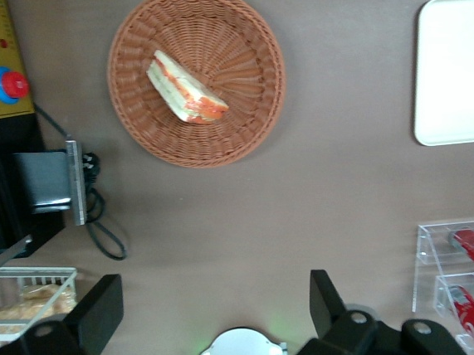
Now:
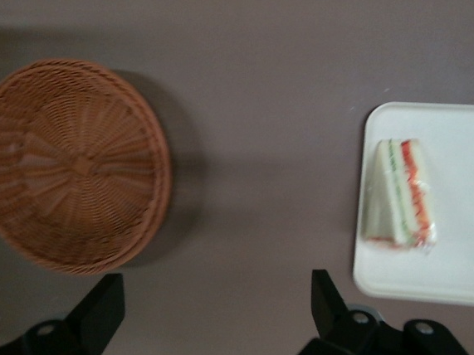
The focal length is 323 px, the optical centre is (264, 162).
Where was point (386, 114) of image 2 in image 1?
[433, 8]
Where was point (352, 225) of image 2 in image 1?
[410, 98]
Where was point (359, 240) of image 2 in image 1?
[416, 108]
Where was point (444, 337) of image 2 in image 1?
on the gripper
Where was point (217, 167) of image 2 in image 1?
[307, 67]
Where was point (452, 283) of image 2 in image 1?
out of view
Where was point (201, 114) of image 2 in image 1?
[291, 25]
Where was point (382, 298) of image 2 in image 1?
[433, 149]
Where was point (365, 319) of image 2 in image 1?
on the gripper
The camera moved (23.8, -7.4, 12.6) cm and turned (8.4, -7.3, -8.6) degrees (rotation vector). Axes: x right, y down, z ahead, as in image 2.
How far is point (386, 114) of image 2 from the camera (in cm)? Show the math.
In image 1: (433, 8)
Lens distortion: small
Corrected for the turn = (433, 8) rotated by (-8.4, 7.3, 8.6) degrees = (497, 83)
Disparity in x = 497 − 386 = 111 px
Pixels from centre = 497 − 264 = 233 px
Depth = (focal length × move right − pixels from centre × move ahead) / disparity = (323 × 23.8 − 233 × 12.6) / 111 = (7687.4 − 2935.8) / 111 = 4751.6 / 111 = 42.8 cm
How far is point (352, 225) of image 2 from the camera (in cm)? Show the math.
In image 1: (410, 98)
Lens distortion: small
Corrected for the turn = (410, 98) rotated by (-8.4, 7.3, 8.6) degrees = (465, 170)
Disparity in x = 465 − 352 = 113 px
Pixels from centre = 465 − 264 = 201 px
Depth = (focal length × move right − pixels from centre × move ahead) / disparity = (323 × 23.8 − 201 × 12.6) / 113 = (7687.4 − 2532.6) / 113 = 5154.8 / 113 = 45.6 cm
